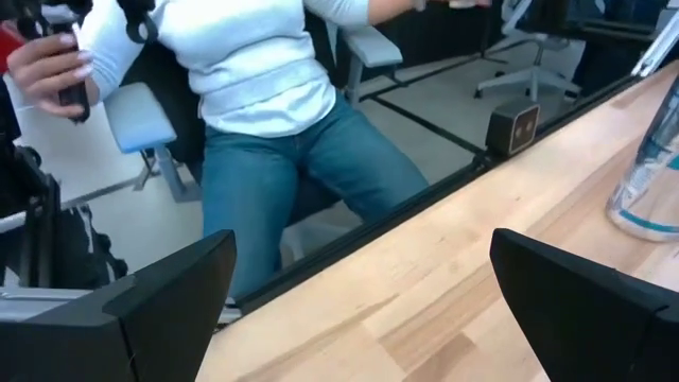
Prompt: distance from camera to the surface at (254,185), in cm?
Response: 52.5 cm

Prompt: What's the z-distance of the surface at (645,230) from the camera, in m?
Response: 0.265 m

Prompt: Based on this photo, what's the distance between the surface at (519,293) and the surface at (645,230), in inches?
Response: 10.1 in

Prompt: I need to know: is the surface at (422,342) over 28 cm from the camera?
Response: No

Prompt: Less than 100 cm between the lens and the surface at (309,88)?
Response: Yes

